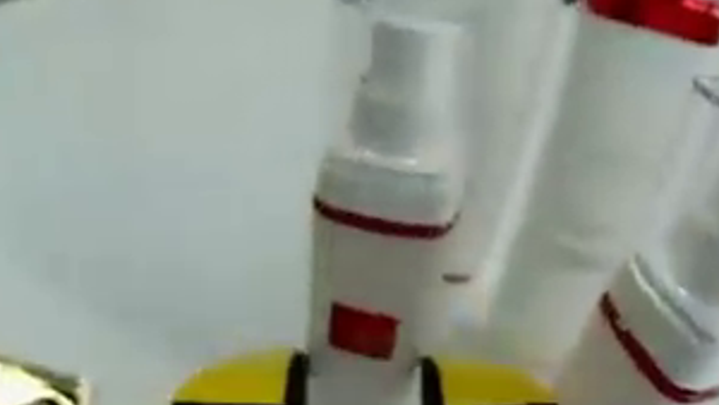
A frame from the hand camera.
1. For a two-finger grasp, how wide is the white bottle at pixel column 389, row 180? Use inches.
approx. 1.0 inches
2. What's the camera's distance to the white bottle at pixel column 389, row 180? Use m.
approx. 0.091 metres
